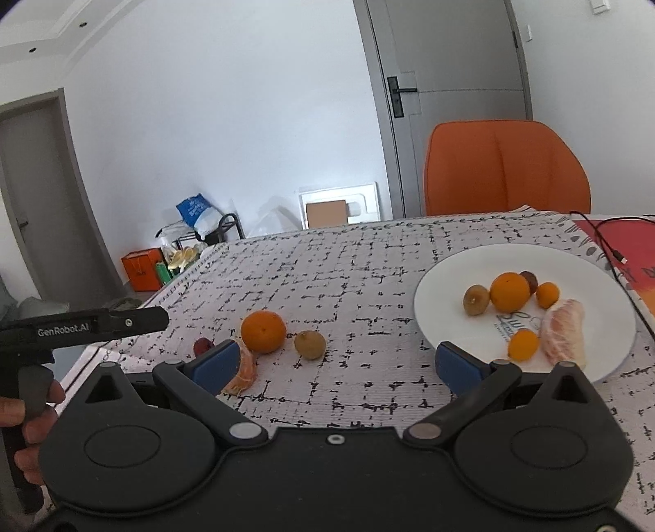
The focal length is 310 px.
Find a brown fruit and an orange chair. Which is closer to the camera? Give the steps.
Brown fruit: at (310, 345), depth: about 26.4 cm
Orange chair: at (508, 168), depth: about 68.7 cm
Comparison: 26.4 < 68.7
Closer: brown fruit
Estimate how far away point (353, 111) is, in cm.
153.1
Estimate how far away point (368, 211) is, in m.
1.773
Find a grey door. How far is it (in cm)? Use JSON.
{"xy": [459, 61], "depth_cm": 126.6}
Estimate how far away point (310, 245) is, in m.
0.506
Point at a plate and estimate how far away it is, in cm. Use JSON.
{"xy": [450, 270], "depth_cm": 29.7}
